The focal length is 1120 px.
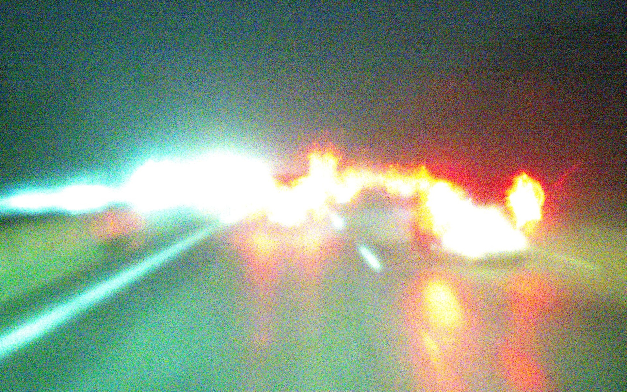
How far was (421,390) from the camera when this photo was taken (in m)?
7.92

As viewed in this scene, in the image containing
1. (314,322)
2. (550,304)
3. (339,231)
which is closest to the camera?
(314,322)

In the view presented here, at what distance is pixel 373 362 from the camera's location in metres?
9.48

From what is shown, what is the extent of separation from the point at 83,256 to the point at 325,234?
38.8ft

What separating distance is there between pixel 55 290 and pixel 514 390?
824 centimetres

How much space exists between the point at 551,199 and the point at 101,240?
794 cm

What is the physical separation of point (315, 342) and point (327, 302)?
11.0ft

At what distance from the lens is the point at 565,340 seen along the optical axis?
10649 mm

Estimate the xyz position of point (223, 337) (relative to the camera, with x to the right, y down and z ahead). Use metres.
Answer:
(-0.84, 1.37, 10.62)

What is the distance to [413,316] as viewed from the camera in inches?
487

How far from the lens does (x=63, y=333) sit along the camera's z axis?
10947mm

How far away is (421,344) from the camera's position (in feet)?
33.6

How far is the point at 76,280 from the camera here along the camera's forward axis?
1619 centimetres

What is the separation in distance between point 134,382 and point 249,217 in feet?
68.1

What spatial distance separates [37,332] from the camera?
10.9 metres

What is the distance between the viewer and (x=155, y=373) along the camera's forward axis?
859 centimetres

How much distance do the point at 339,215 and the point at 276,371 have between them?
2060 cm

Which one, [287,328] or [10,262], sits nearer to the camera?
[287,328]

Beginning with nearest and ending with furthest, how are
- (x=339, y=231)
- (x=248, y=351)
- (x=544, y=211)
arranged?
(x=248, y=351) < (x=544, y=211) < (x=339, y=231)

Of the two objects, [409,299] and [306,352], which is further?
[409,299]

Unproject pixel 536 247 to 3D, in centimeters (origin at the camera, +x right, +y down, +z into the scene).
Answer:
(361, 89, 1802)

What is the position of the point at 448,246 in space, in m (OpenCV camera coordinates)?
(2.21, 0.88, 18.08)

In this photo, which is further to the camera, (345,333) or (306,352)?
(345,333)
